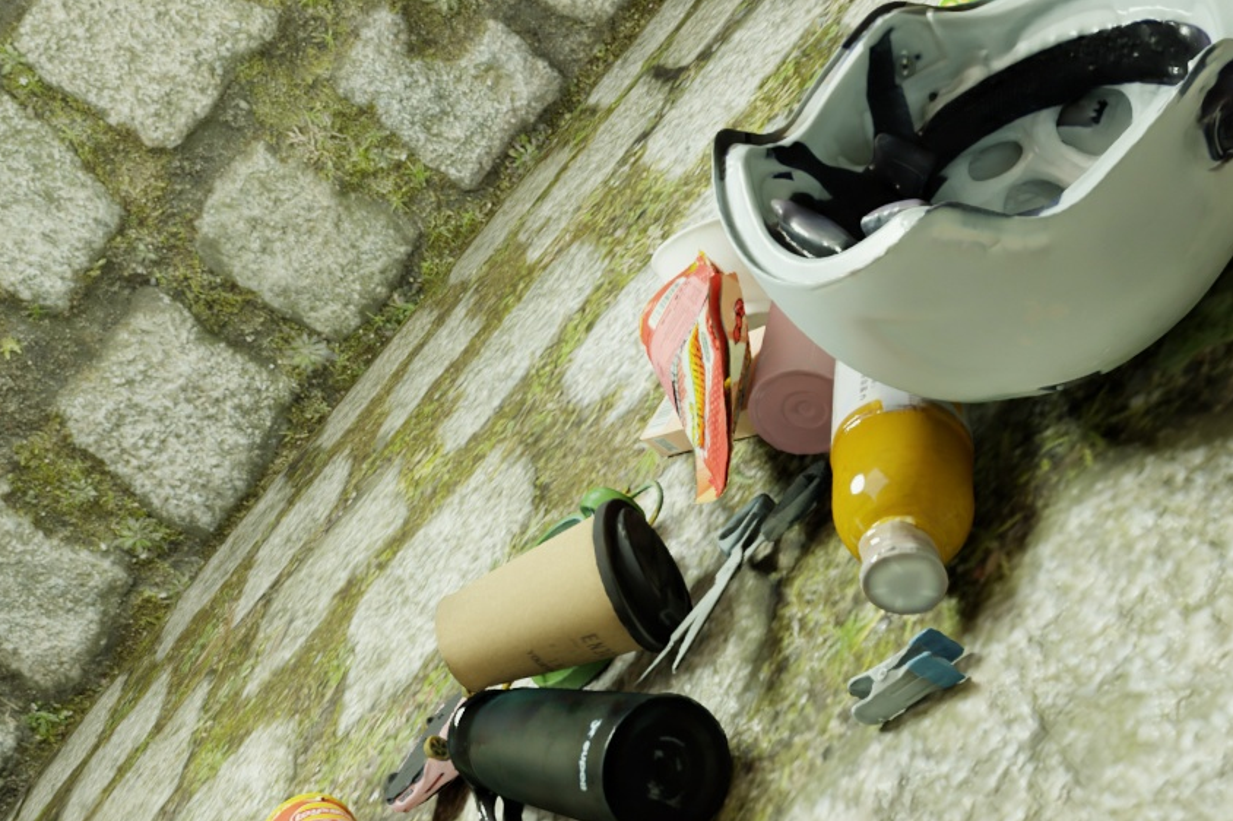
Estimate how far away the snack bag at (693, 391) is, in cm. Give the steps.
Opposite edges: (654, 294), (723, 492)
True size ≈ 12.6 cm
Apparent size = √((723 - 654)² + (492 - 294)²) = 210 px
Focal length ≈ 1340 px
Depth = focal length × true size / apparent size = 1340 × 12.6 / 210 = 80.4 cm
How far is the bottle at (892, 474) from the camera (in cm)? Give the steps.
Opposite edges: (900, 391), (899, 614)
True size ≈ 10.7 cm
Apparent size = √((900 - 899)² + (614 - 391)²) = 223 px
Depth = focal length × true size / apparent size = 1340 × 10.7 / 223 = 64.3 cm
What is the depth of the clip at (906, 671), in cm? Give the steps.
Opposite edges: (852, 709), (964, 648)
True size ≈ 5.4 cm
Apparent size = √((964 - 852)² + (709 - 648)²) = 128 px
Depth = focal length × true size / apparent size = 1340 × 5.4 / 128 = 56.5 cm
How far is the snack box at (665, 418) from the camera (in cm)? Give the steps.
Opposite edges: (638, 439), (763, 338)
True size ≈ 11.2 cm
Apparent size = √((763 - 638)² + (439 - 338)²) = 161 px
Depth = focal length × true size / apparent size = 1340 × 11.2 / 161 = 93.2 cm
